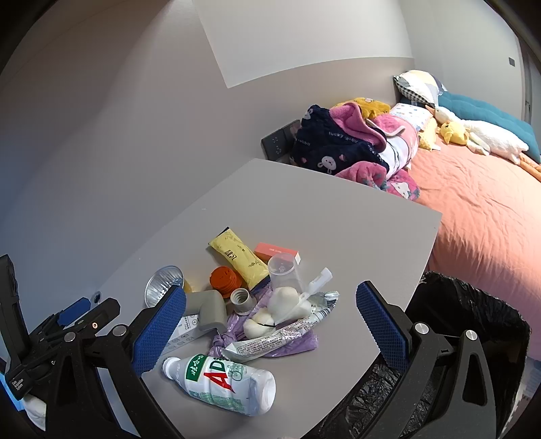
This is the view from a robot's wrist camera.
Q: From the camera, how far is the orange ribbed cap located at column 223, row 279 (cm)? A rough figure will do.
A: 27
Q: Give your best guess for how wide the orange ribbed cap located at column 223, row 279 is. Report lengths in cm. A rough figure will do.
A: 4
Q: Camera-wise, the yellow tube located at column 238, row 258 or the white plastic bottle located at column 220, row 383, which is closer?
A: white plastic bottle
